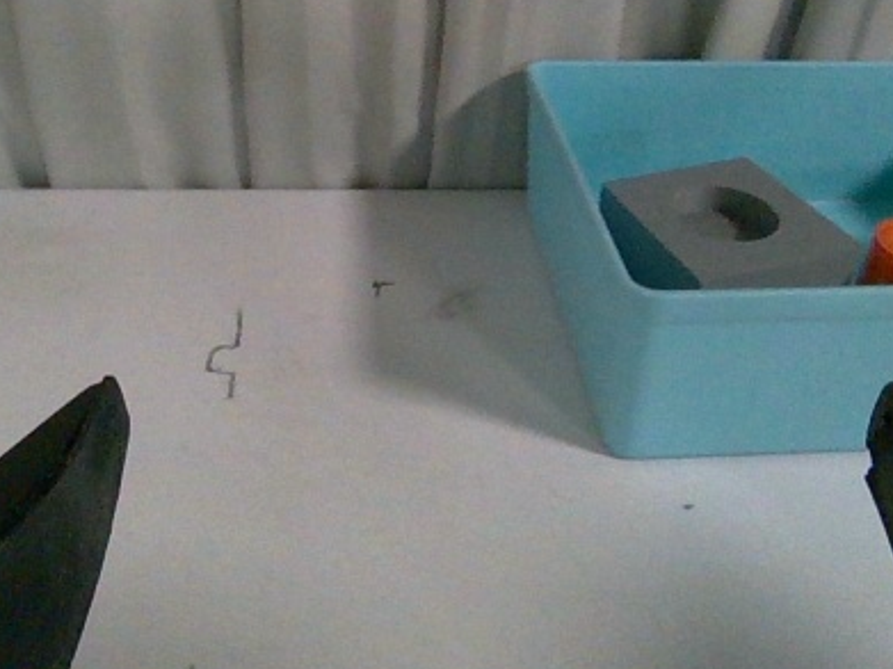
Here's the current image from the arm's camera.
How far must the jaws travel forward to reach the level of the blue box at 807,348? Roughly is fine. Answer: 0.22m
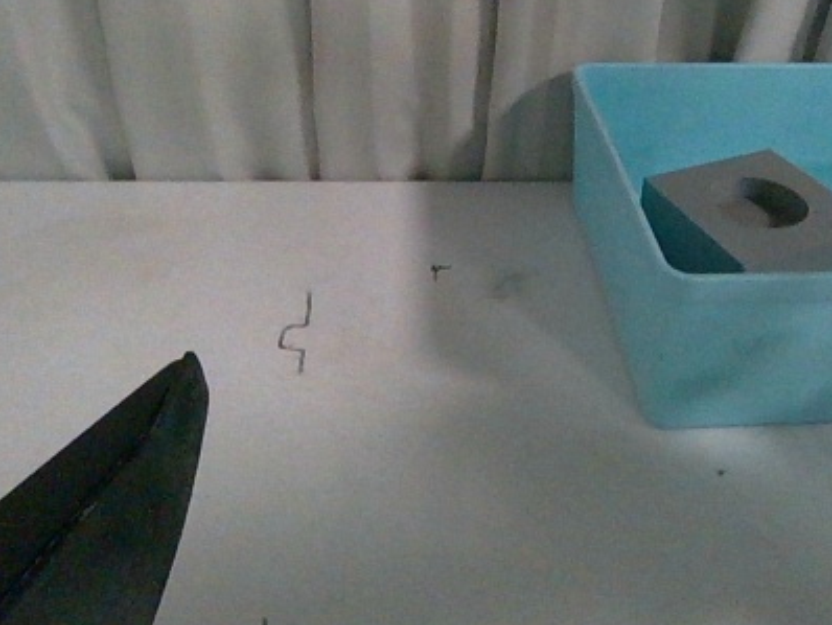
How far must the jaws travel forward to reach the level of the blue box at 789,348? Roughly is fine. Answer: 0.22m
